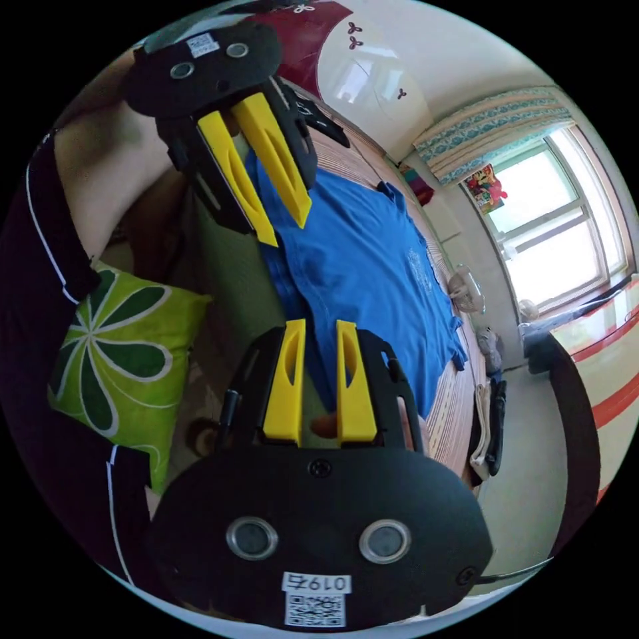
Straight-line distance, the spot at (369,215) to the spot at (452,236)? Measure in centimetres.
222.9 cm.
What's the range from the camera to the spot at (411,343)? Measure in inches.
16.3 in.
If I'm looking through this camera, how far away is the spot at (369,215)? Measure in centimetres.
47.2 cm.
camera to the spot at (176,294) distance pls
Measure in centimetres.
27.2 cm.
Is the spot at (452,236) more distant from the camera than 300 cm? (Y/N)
N.
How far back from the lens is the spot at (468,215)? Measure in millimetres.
1688 mm.
